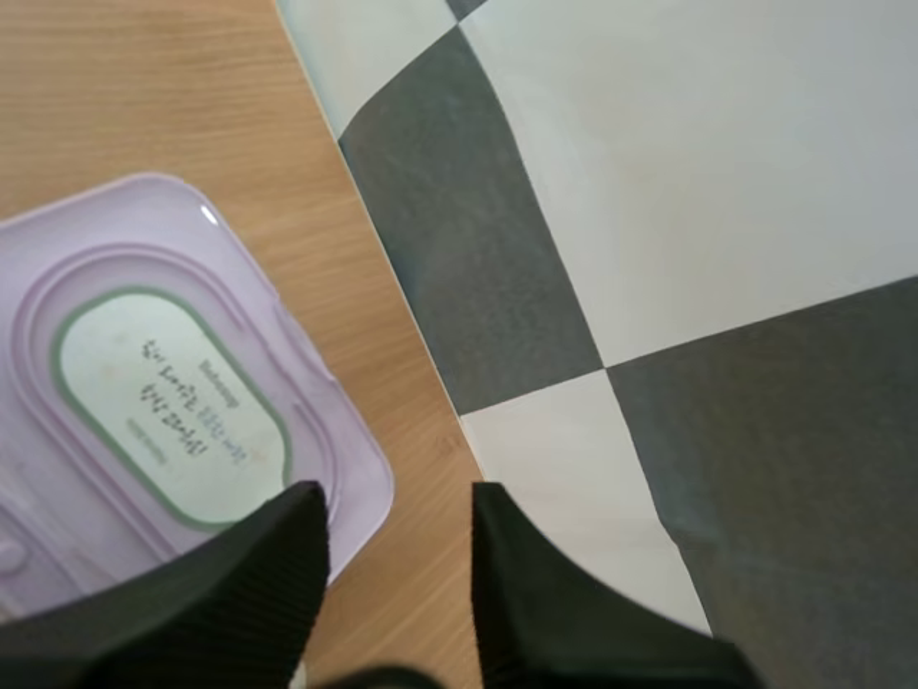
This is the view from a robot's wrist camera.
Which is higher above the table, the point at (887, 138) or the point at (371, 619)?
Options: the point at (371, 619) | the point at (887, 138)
the point at (887, 138)
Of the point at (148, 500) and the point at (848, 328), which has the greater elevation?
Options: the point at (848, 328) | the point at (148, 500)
the point at (848, 328)
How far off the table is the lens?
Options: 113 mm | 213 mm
213 mm
